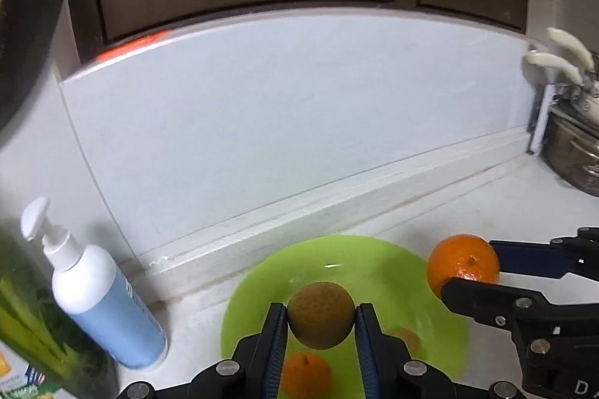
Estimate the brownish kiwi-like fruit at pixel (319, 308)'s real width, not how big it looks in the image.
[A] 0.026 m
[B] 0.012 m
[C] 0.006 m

A

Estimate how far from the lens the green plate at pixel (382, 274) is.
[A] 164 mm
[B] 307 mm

B

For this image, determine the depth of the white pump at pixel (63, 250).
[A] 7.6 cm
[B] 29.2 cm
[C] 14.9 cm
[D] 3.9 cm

C

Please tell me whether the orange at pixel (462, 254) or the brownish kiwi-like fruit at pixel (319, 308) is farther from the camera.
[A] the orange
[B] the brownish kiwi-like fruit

A

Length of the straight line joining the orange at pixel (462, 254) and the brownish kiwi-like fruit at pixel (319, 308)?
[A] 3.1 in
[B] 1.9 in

A

